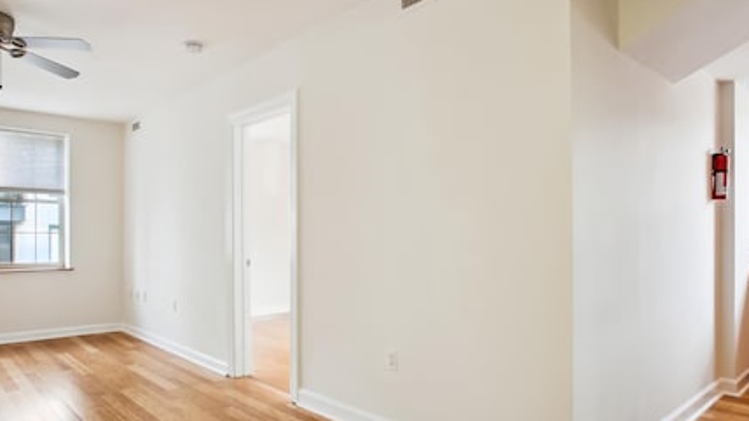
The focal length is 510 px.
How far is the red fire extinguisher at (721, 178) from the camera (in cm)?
368.0
